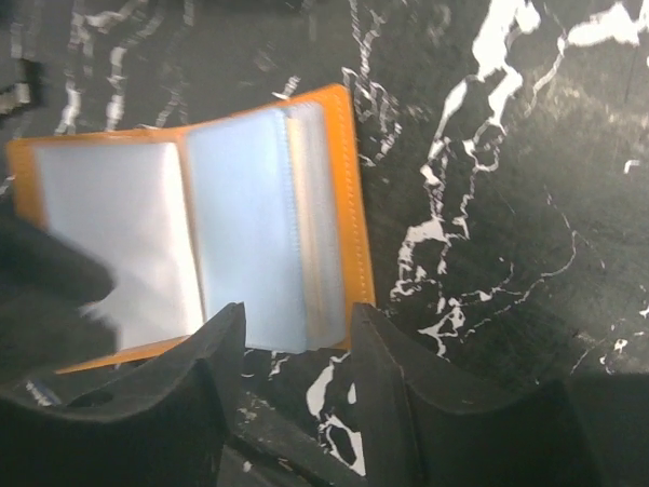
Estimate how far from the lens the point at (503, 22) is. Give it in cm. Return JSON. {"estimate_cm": 16.1}
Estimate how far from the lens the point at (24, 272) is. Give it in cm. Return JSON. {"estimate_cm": 13.8}
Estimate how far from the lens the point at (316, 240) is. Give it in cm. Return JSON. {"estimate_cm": 17.9}
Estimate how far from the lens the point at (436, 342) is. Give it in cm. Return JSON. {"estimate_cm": 18.2}
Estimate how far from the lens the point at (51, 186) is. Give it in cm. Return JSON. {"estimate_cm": 17.7}
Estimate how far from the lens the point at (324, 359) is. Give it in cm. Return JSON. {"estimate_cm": 20.3}
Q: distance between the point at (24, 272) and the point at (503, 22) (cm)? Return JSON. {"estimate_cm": 17.5}
